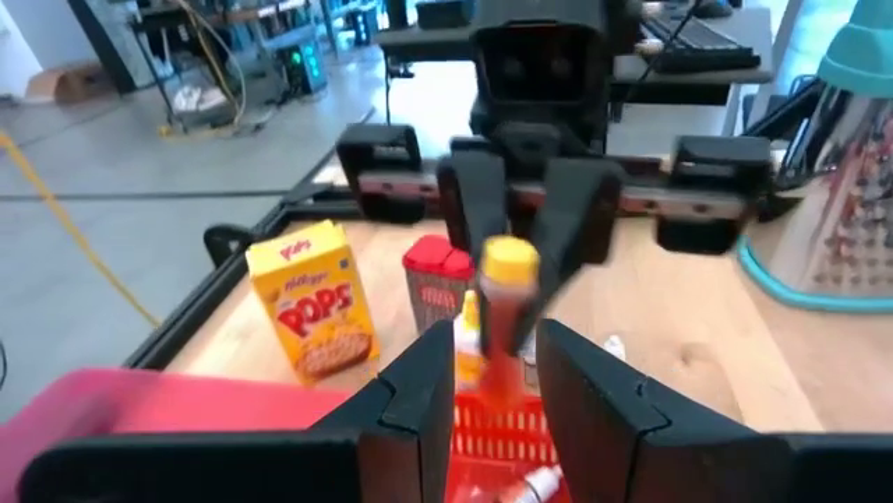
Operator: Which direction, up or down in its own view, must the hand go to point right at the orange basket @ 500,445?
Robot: down
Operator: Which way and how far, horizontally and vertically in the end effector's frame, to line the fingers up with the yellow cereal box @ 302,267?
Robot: 11.7cm left; 6.2cm down
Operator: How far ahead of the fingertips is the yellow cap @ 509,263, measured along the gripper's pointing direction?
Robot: 3.6cm
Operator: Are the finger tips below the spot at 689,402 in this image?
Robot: no
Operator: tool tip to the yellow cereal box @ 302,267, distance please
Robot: 24.3cm
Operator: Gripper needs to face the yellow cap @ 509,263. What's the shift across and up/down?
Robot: 0.8cm right; 0.5cm up
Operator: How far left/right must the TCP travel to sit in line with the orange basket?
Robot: 2.2cm right
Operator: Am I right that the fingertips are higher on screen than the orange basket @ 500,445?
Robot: yes
